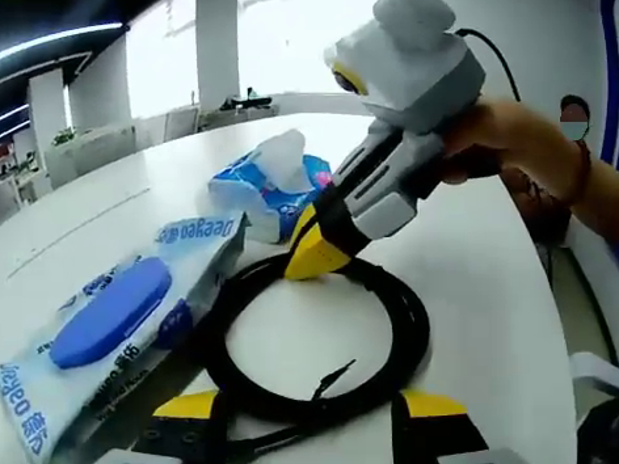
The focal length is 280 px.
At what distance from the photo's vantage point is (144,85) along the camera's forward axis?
284.2 cm

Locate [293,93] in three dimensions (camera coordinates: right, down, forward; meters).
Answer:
(-0.145, -1.192, 2.168)

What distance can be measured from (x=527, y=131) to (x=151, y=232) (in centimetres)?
35.1

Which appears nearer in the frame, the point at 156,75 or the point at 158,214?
the point at 158,214

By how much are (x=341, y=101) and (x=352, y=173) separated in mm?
2095

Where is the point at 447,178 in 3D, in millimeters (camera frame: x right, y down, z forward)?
(91, -37, 165)

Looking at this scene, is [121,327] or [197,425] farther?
[121,327]

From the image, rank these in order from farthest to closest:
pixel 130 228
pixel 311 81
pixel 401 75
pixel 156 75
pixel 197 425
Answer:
pixel 156 75
pixel 311 81
pixel 130 228
pixel 401 75
pixel 197 425

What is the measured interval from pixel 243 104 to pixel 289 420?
2375mm

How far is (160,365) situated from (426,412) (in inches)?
5.46

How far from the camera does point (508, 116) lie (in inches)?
4.98

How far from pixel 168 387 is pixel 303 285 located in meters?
0.113

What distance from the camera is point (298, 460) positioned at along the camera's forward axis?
87 mm

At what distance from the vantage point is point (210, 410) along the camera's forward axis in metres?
0.078

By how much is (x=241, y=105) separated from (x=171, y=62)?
152.8cm

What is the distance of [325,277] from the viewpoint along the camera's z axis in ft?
0.655

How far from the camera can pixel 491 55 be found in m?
1.232

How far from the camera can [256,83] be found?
2296mm

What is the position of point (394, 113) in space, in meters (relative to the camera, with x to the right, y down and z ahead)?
(0.047, -0.068, 0.142)

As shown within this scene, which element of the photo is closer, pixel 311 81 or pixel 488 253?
pixel 488 253

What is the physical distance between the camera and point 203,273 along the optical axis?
16.1cm

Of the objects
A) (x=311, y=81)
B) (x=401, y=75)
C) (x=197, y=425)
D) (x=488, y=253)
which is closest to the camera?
(x=197, y=425)

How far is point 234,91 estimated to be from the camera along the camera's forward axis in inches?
93.26
